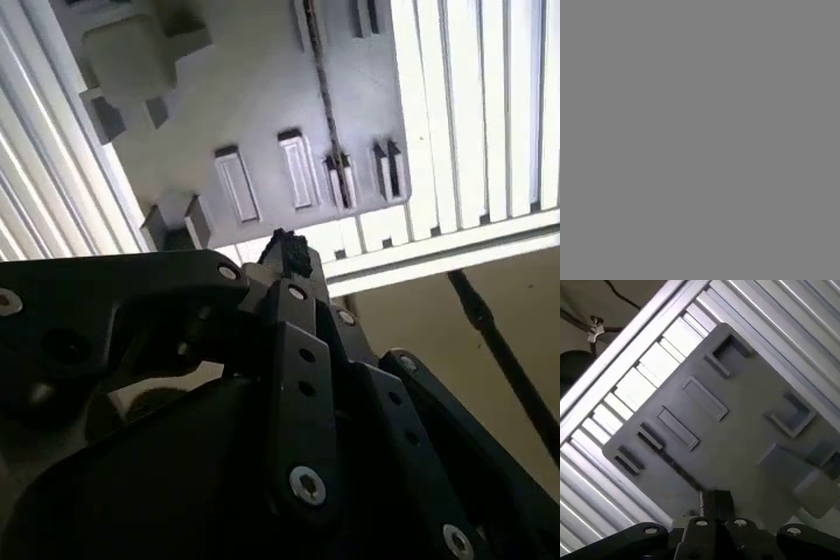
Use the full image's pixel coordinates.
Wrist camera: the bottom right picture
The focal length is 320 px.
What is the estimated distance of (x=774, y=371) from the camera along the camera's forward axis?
359 millimetres

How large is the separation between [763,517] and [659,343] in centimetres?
23.5

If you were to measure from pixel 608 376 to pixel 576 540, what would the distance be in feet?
0.65

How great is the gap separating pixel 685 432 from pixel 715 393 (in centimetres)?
5.5

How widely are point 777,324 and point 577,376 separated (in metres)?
0.94

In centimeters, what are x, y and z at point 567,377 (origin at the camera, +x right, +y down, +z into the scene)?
(-47.3, -15.1, 110.7)

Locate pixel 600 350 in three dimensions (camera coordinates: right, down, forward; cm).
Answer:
(-27.3, -18.9, 85.0)

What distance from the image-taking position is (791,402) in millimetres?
356

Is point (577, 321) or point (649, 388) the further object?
point (577, 321)

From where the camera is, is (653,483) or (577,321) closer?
(653,483)

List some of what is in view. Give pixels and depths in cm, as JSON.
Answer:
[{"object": "grey holder tray", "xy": [746, 424], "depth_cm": 36.1}]

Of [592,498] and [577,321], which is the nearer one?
[592,498]

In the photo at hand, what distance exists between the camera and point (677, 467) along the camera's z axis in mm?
357

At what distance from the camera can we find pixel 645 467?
360 millimetres

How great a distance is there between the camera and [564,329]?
1126mm

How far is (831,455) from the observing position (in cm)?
33.2

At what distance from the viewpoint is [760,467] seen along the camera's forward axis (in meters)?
0.36

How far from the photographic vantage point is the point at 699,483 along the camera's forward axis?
1.194 feet
